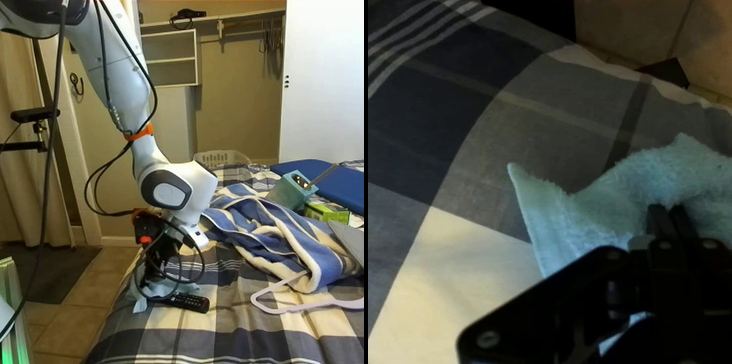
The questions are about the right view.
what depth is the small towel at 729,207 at approximately 15.0 centimetres
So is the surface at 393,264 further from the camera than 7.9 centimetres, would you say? yes
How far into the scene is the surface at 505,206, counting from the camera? approximately 19.1 centimetres
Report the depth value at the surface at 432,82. approximately 21.8 centimetres
